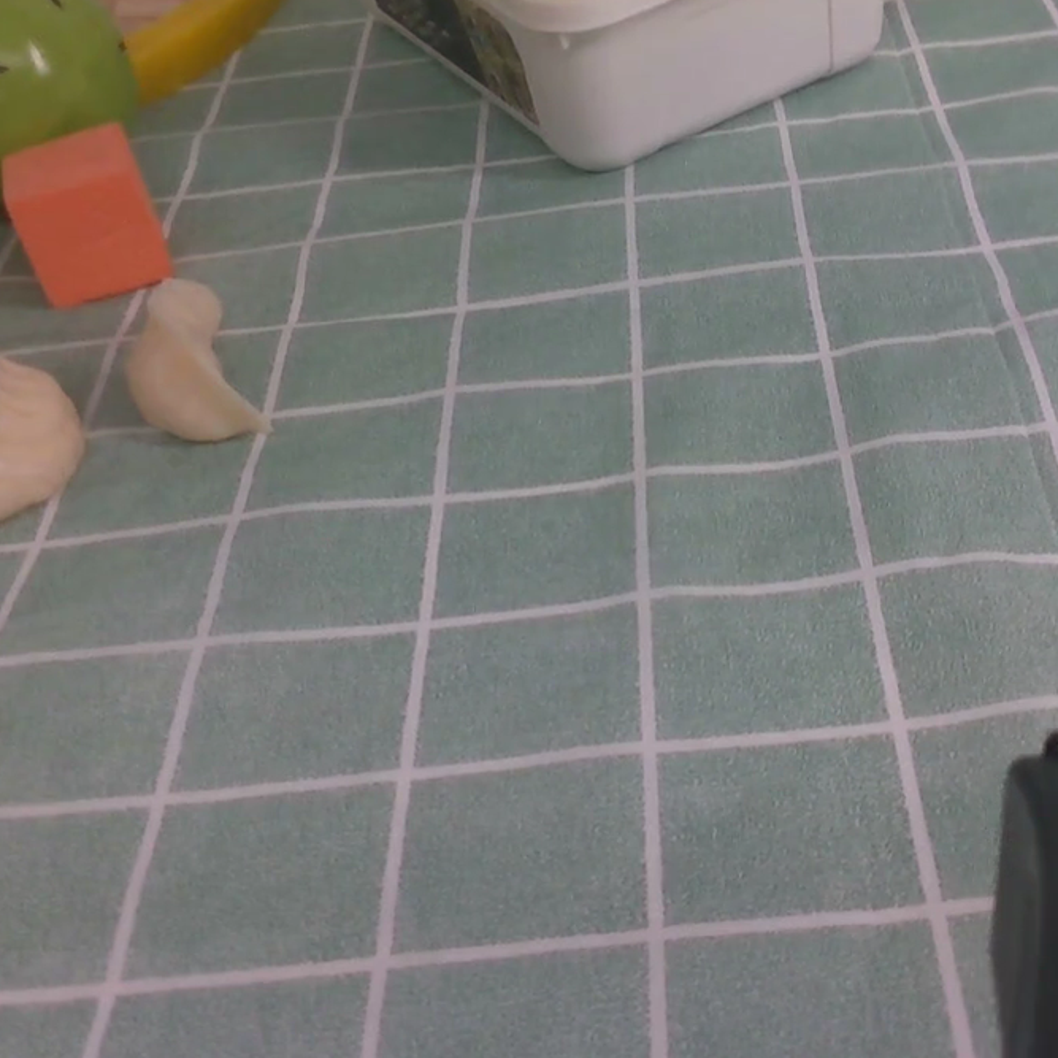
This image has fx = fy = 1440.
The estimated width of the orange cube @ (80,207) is 0.036 meters.
